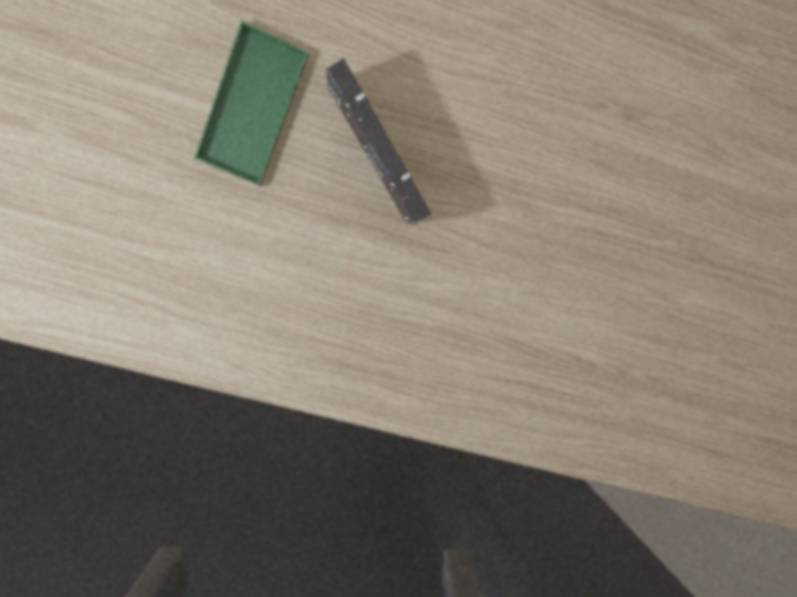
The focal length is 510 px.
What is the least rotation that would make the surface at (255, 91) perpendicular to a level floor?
90°
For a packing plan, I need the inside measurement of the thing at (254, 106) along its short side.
4.6 centimeters
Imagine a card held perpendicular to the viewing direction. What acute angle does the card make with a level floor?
11°
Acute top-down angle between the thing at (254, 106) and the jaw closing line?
67°
